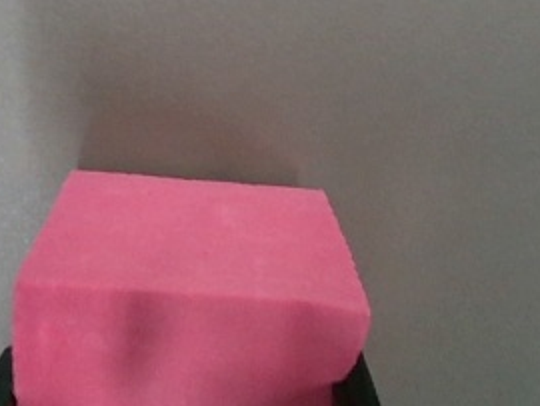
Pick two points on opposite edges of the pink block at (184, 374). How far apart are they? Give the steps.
Actual size ≈ 5.3 cm
Edge pixels: (17, 370), (339, 378)
Size in the image = √((339 − 17)² + (378 − 370)²) = 322 px
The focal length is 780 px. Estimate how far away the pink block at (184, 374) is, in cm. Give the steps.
Distance = focal length × actual size ÷ size in the image = 780 × 5.3 ÷ 322 = 12.8 cm
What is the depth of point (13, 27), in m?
0.179
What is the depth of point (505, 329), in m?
0.206
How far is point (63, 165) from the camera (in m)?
0.187
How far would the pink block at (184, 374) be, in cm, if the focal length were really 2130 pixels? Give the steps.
Distance = focal length × actual size ÷ size in the image = 2130 × 5.3 ÷ 322 = 35.1 cm
